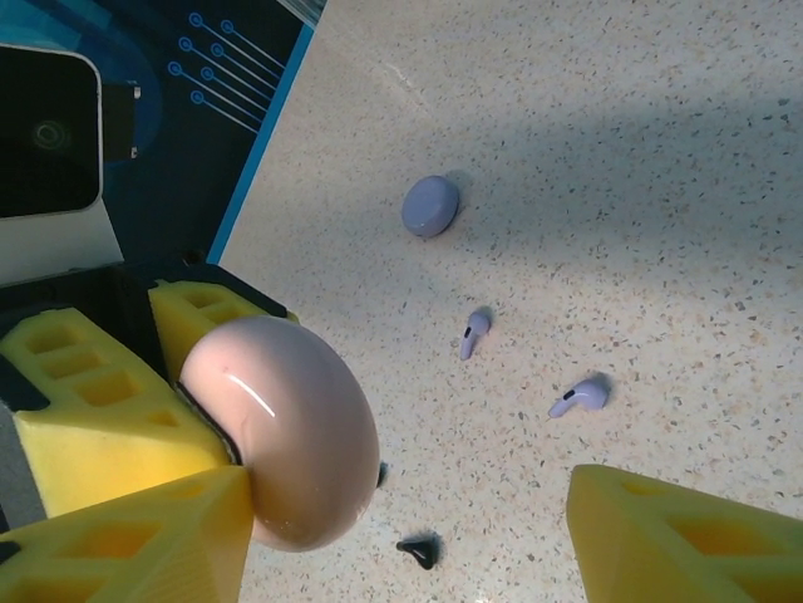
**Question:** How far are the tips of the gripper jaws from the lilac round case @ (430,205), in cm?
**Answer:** 29.9 cm

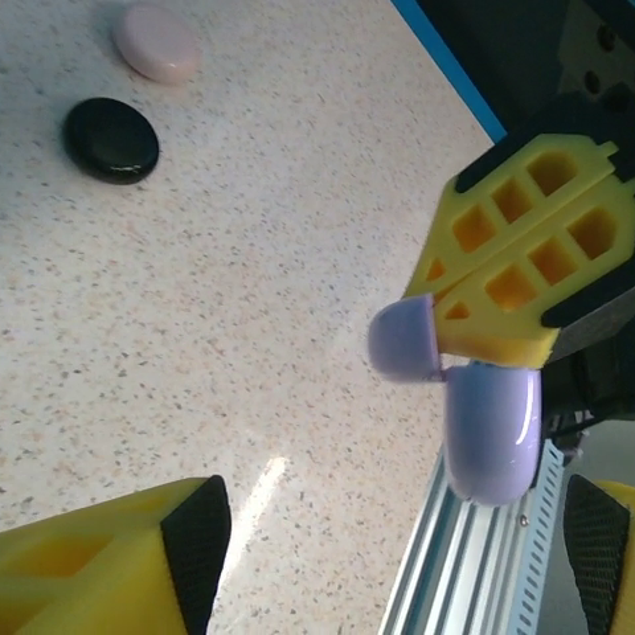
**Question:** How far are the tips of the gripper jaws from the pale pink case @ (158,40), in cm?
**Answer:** 33.3 cm

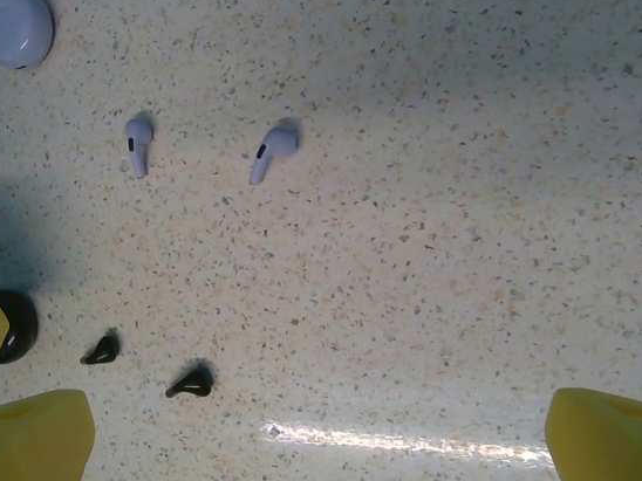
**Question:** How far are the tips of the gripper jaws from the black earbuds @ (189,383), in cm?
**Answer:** 18.1 cm

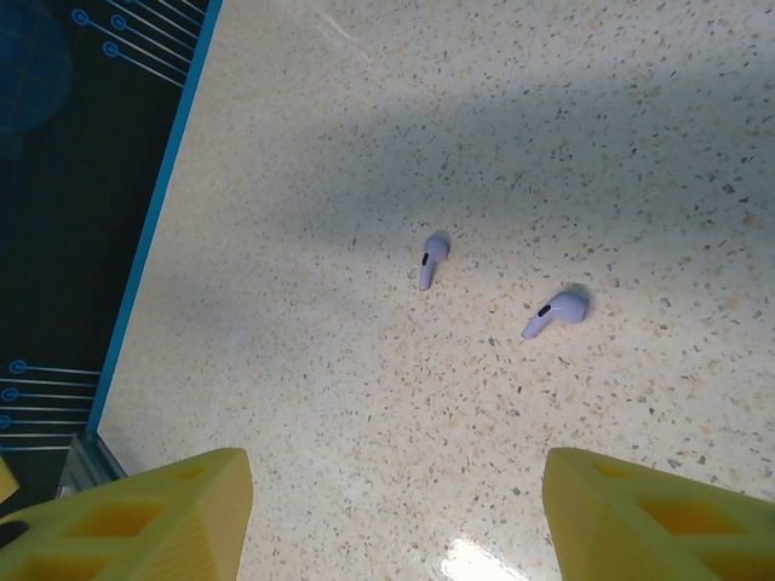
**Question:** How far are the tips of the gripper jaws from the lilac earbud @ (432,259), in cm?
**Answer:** 19.4 cm

